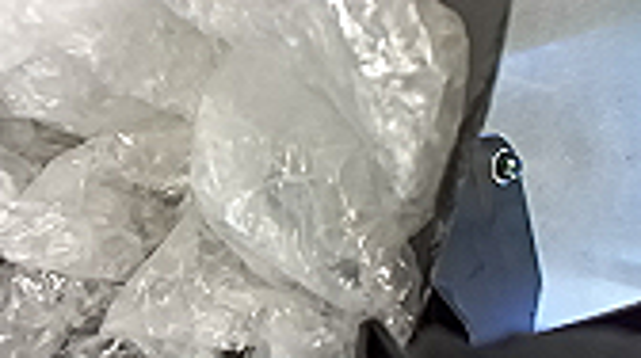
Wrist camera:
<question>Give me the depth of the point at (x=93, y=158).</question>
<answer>That's 157 millimetres.</answer>
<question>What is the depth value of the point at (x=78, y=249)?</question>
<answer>Roughly 153 millimetres.</answer>
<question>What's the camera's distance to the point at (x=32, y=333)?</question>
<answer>Approximately 167 millimetres.</answer>
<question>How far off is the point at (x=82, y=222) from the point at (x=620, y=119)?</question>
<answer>Around 1732 millimetres, point to point.</answer>
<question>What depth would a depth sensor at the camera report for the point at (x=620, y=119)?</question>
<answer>Looks like 1324 millimetres.</answer>
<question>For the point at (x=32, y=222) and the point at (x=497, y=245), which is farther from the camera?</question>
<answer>The point at (x=497, y=245) is farther.</answer>
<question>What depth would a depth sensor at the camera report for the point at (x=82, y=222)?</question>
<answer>Approximately 152 millimetres.</answer>
